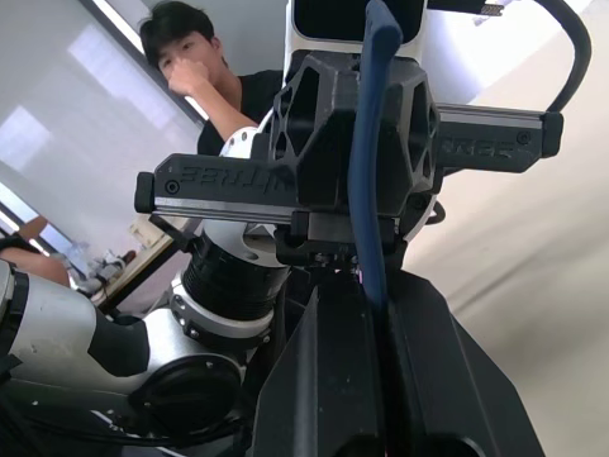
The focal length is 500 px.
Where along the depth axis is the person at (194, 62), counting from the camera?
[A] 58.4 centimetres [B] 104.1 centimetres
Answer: B
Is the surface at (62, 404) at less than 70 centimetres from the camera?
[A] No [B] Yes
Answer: B
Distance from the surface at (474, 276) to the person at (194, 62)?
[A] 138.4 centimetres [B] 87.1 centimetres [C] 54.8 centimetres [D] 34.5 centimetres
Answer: B
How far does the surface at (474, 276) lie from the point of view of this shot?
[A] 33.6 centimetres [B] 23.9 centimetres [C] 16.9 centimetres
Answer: A
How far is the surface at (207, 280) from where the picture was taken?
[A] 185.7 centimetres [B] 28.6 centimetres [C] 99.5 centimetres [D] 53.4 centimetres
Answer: B
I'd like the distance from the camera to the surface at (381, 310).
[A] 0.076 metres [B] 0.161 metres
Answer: A
